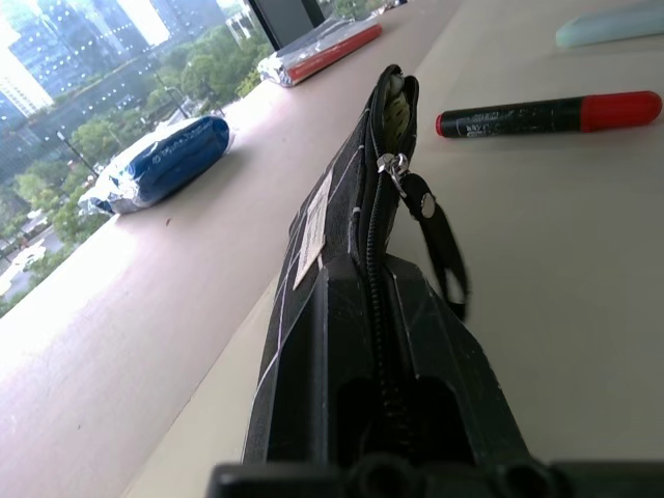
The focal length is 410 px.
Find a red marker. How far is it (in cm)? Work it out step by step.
Location: (548, 113)
Edge pixels: (547, 99), (551, 133)
Apparent size = √((551 − 547)² + (133 − 99)²) = 34 px
Physical size ≈ 1.9 cm
Depth = focal length × physical size ÷ apparent size = 410 × 1.9 ÷ 34 = 22.9 cm
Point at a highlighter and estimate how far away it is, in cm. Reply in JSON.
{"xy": [611, 24], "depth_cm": 27.0}
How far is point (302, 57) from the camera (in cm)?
56.3
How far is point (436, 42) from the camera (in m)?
0.438
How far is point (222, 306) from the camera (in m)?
0.253
